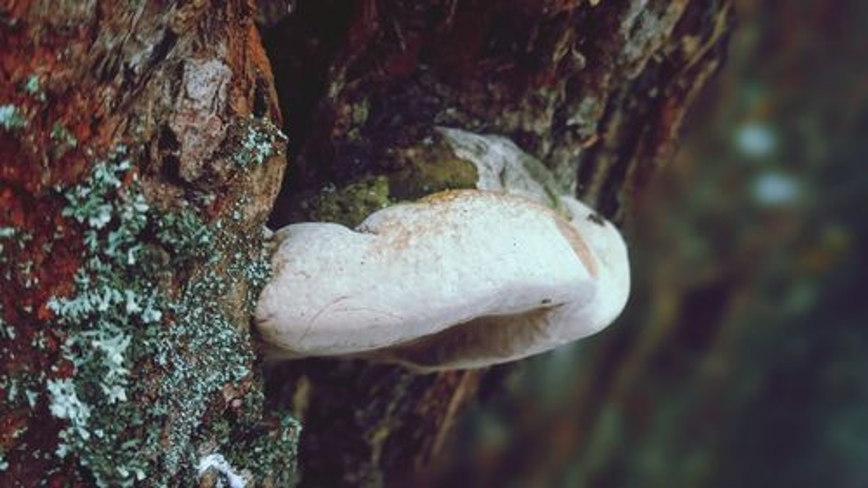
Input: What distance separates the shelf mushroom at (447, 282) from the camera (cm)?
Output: 66.4 cm
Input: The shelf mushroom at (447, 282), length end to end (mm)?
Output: 140 mm
